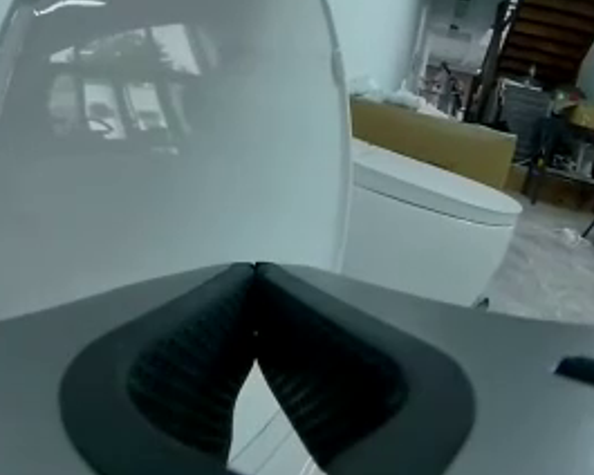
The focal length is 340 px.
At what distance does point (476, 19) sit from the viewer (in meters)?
3.850

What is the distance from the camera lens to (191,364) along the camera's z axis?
89 millimetres

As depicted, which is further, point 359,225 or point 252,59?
point 359,225

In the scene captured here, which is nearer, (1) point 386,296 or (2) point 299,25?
(1) point 386,296

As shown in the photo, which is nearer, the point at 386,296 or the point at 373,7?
the point at 386,296

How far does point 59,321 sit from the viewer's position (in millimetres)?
73

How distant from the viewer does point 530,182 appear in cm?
355.7

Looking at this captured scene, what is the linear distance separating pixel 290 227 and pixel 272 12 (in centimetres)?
20.7

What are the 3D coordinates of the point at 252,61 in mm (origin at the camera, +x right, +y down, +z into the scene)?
(-34, -135, 237)

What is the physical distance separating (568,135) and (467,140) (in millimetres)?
2999

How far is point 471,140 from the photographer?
1.357m

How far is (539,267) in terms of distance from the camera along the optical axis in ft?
6.402

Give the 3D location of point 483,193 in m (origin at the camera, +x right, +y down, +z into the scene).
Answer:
(0.579, -0.103, 1.022)

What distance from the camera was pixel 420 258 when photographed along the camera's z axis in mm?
999

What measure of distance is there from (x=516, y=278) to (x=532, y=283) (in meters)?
0.092

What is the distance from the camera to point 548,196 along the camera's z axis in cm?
349.0

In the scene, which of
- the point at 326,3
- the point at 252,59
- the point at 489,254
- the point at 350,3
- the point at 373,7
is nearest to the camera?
the point at 252,59

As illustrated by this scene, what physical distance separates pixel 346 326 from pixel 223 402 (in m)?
0.053

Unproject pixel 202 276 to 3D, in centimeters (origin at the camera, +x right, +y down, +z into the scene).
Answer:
(-2.8, 1.3, 10.6)

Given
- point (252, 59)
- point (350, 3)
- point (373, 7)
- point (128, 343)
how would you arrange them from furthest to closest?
1. point (373, 7)
2. point (350, 3)
3. point (252, 59)
4. point (128, 343)

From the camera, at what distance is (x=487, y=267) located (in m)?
0.990

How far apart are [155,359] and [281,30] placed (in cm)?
27.1

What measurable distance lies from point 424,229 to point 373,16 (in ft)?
4.686
